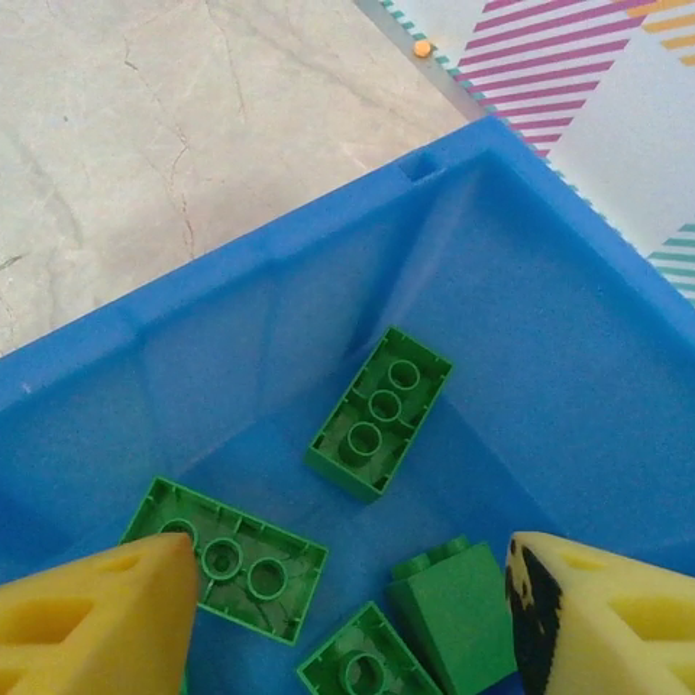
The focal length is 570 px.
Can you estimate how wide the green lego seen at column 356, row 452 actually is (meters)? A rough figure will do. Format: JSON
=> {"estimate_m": 0.03}
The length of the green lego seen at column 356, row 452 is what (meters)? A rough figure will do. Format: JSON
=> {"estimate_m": 0.06}
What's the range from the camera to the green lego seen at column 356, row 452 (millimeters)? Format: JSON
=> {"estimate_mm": 207}
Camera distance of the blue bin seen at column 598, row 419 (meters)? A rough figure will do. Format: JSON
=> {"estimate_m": 0.18}
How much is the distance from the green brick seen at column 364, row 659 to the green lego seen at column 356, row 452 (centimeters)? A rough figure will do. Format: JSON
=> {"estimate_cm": 7}
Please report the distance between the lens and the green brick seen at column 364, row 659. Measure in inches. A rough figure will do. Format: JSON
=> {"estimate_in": 7}
